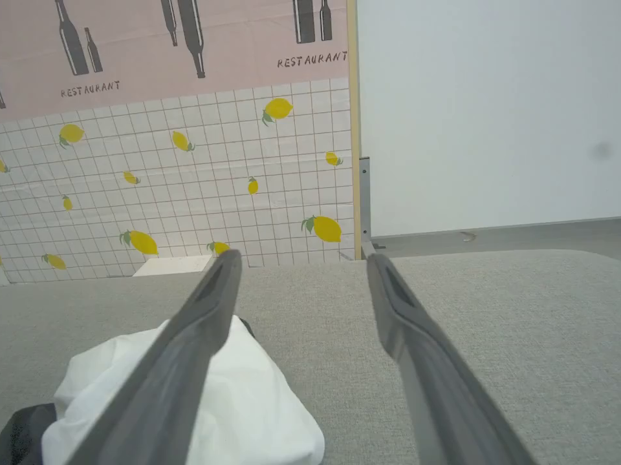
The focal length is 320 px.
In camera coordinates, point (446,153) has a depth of 105.9 cm.
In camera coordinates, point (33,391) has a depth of 27.4 cm.
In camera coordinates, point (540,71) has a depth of 95.7 cm.
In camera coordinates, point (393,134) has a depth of 103.5 cm.
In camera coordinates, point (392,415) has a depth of 23.6 cm.
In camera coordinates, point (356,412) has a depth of 23.9 cm.
